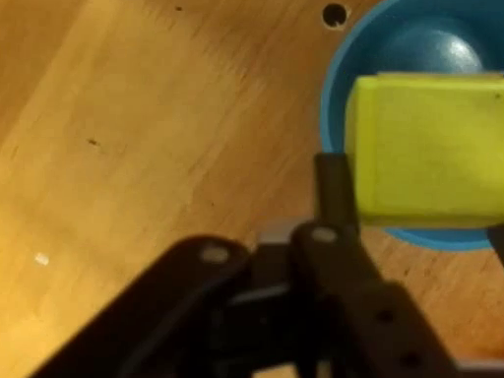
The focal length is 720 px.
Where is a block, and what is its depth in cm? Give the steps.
Location: (440, 149)
Edge pixels: (437, 74), (437, 228)
Size in the image = 228 - 74 = 154 px
Real size ≈ 3.3 cm
Distance = focal length × real size / size in the image = 720 × 3.3 / 154 = 15.4 cm
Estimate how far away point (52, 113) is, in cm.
30.3
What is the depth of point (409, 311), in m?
0.098
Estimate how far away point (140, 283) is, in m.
0.110
